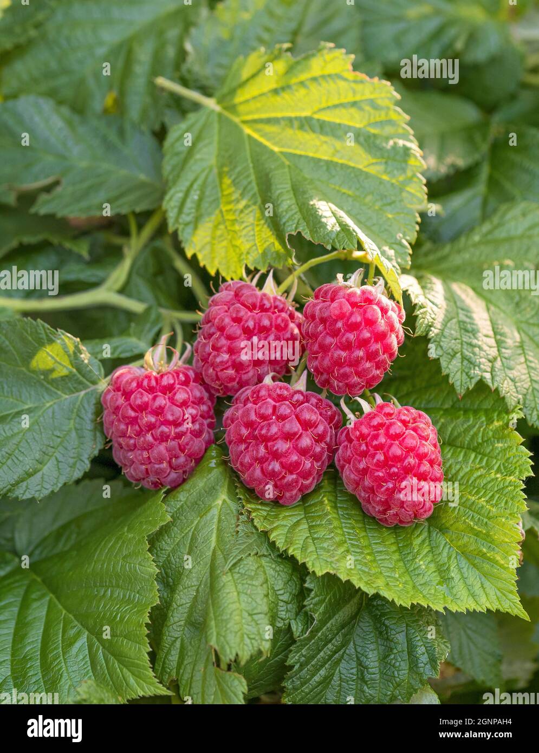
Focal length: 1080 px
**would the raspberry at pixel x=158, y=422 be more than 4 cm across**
no

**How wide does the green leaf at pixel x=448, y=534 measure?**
roughly 4.8 cm

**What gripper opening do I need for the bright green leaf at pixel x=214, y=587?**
roughly 2.6 cm

